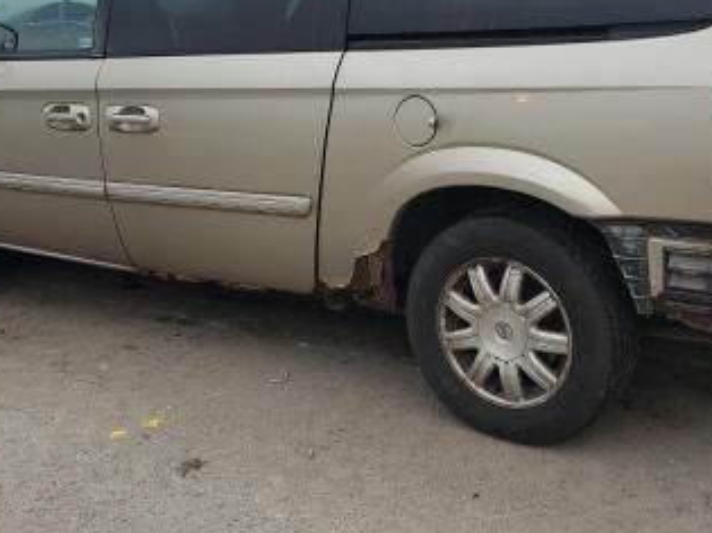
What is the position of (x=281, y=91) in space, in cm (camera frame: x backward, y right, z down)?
(-372, -25, -60)

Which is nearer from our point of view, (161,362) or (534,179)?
(534,179)

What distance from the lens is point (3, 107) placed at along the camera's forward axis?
15.1ft

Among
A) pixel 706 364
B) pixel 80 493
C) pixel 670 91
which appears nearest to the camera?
pixel 670 91

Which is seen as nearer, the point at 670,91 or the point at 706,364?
the point at 670,91

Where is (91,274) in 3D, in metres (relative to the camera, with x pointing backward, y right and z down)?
(-5.60, -1.32, 0.03)

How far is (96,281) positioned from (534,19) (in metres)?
3.03

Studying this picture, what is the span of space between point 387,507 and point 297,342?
1377 millimetres

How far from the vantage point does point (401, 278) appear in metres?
3.81

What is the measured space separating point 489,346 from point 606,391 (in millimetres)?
402

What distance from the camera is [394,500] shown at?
3316 millimetres

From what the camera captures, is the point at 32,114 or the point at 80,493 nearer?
the point at 80,493

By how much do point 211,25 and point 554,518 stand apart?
6.85ft

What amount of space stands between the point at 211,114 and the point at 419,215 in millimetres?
863

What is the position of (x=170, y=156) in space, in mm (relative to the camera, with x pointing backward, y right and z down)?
(-4072, -681, -408)

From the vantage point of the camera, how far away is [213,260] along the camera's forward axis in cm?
415

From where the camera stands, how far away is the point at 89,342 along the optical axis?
4701 millimetres

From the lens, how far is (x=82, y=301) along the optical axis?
5.23m

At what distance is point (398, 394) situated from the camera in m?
4.01

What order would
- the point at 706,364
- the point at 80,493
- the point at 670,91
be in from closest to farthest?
the point at 670,91
the point at 80,493
the point at 706,364

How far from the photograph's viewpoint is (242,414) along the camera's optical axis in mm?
3936

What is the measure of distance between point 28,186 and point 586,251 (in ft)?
8.14

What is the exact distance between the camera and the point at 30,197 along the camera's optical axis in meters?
4.65
